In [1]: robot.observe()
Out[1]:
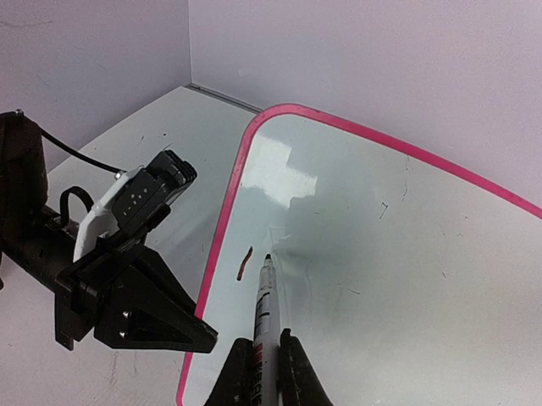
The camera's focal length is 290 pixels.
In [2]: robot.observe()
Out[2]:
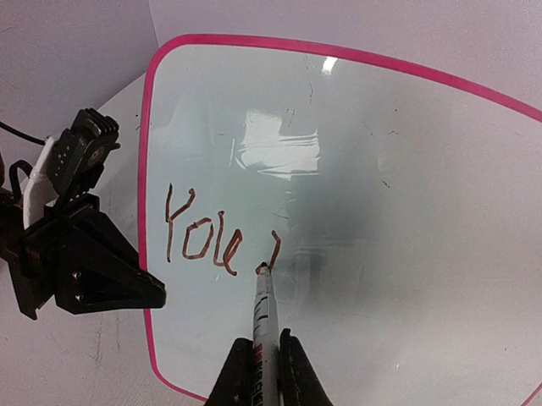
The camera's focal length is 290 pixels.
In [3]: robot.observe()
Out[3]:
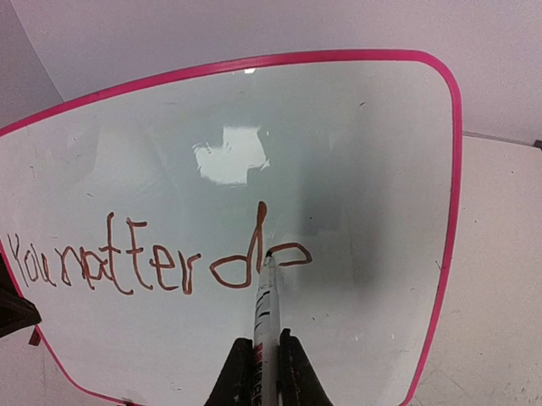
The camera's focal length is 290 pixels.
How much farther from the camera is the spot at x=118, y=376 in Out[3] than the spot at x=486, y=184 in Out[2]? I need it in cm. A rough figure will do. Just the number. 10
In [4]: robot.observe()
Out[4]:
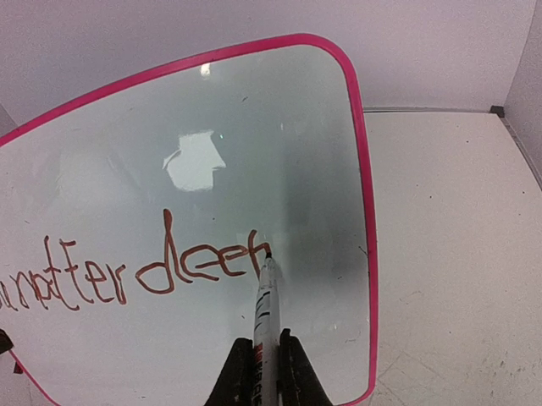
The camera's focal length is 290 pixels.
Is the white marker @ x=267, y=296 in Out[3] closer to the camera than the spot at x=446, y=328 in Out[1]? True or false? True.
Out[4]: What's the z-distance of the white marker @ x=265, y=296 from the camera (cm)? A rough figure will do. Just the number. 12
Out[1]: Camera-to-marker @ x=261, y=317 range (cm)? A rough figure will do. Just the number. 10
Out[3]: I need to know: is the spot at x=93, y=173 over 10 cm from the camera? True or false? True.
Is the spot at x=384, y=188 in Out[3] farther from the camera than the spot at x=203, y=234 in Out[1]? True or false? False.
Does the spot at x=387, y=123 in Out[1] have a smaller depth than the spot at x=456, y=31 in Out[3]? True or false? False.
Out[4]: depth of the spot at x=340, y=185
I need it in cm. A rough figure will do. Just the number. 15
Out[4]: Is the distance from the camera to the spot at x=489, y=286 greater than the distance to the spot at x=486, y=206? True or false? False.
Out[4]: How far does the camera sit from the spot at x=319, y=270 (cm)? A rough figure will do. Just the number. 16
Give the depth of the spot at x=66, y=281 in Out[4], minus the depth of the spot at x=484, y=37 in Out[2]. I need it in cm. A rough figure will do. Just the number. -13
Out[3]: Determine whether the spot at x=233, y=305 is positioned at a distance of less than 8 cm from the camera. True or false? False.
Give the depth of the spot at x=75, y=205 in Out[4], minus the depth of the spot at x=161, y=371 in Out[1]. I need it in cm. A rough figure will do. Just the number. -12
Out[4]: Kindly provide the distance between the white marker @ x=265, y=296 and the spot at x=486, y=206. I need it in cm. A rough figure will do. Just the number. 35
